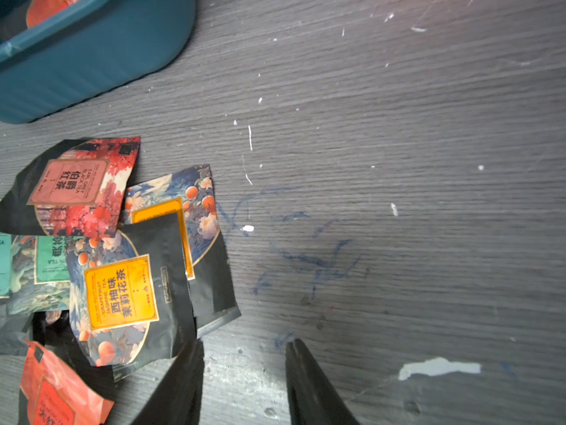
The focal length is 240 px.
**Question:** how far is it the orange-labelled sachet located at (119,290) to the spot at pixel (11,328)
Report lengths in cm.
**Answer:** 9.3cm

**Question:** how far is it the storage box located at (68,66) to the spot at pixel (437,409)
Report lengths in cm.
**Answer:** 27.6cm

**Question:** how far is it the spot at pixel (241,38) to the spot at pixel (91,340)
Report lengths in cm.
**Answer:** 21.0cm

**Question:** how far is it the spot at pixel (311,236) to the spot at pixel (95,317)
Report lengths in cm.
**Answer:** 13.6cm

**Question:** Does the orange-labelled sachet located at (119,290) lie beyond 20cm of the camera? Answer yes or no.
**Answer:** no

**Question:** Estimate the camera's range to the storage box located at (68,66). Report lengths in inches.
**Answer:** 5.6in

